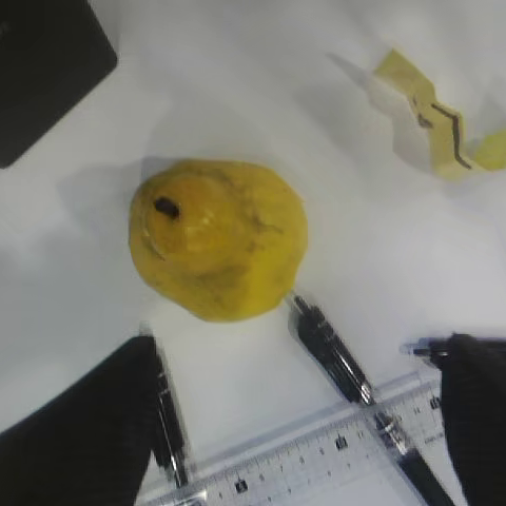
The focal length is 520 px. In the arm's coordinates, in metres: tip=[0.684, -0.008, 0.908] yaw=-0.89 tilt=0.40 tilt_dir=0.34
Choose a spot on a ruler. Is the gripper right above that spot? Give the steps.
Ruler: at (336, 464)
Spot straight below the gripper: (267, 317)
Error right in the image ≈ 0.039 m
Error up in the image ≈ -0.078 m
Image right, in the arm's axes = (cos(yaw), sin(yaw)) = (cos(-0.89), sin(-0.89)) = (0.629, -0.777)
Image up, in the arm's axes = (-sin(yaw), cos(yaw)) = (0.777, 0.629)
Move = error right · image right + error up · image up = 0.039 · (0.629, -0.777) + (-0.078) · (0.777, 0.629) = (-0.036, -0.079) m
New position = tip + move = (0.684, -0.008) + (-0.036, -0.079) = (0.648, -0.087) m
Distance to move = √((-0.036)² + (-0.079)²) = 0.087 m
Lined up (within 0.02 m)? 0.087 ≥ 0.02, so no
